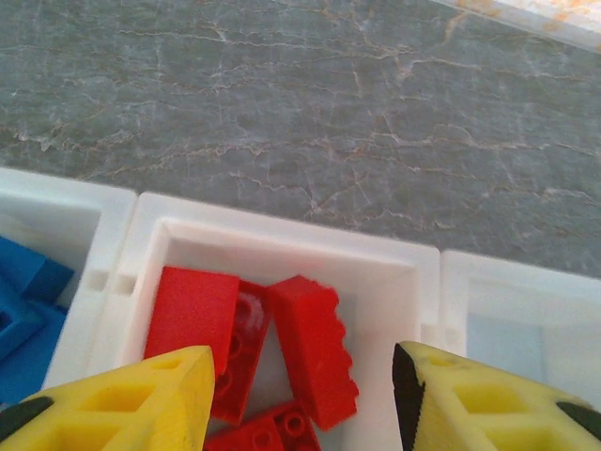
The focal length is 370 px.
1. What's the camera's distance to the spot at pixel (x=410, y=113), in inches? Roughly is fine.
Estimated at 11 inches.
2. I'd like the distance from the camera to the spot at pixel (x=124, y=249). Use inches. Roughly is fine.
The spot at pixel (x=124, y=249) sits about 5 inches away.
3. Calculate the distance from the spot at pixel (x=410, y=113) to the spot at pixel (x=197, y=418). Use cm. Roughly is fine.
25 centimetres
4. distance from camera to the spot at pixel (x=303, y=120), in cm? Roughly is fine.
It's 25 centimetres away.
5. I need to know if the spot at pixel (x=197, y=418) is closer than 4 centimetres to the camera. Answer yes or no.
No.
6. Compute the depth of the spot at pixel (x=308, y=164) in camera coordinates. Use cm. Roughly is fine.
Depth: 24 centimetres.
